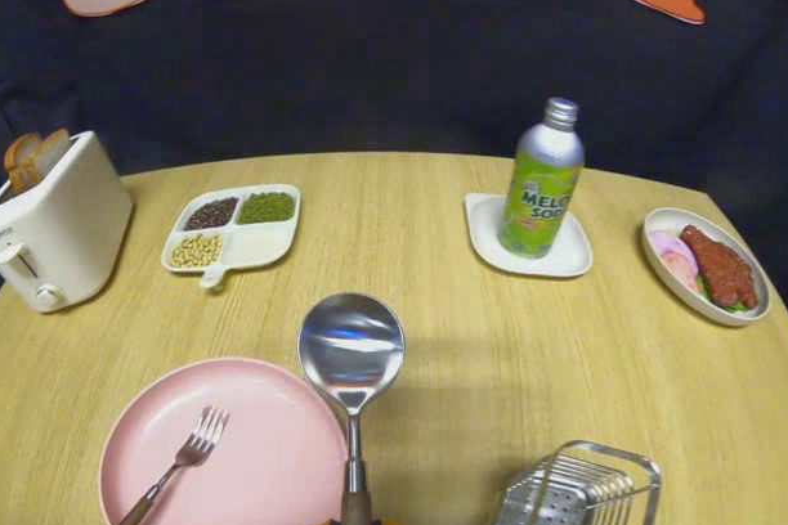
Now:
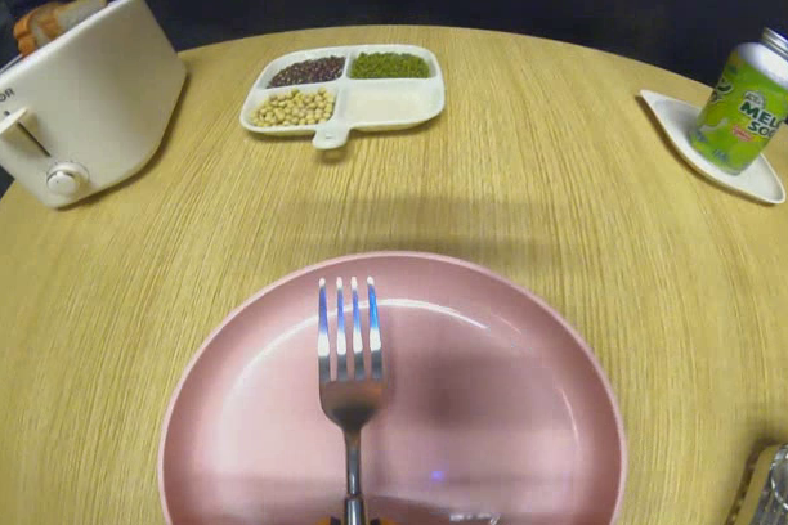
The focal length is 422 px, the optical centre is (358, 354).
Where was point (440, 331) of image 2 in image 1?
[257, 401]
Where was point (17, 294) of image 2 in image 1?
[14, 370]
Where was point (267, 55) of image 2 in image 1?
[188, 194]
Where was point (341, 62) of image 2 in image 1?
[235, 204]
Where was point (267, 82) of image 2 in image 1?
[183, 225]
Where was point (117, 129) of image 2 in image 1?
[83, 260]
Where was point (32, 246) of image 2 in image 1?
[25, 337]
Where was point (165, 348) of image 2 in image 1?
[109, 411]
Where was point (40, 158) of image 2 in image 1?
[30, 278]
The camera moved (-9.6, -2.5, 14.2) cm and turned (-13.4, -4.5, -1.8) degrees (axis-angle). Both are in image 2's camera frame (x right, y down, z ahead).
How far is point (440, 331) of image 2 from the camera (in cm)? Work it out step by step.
Match in image 1: (257, 401)
Lens distortion: too large to triangulate
Depth ≈ 20.1 cm
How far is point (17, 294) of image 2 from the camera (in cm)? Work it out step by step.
Match in image 1: (14, 370)
Lens distortion: too large to triangulate
Depth ≈ 25.9 cm
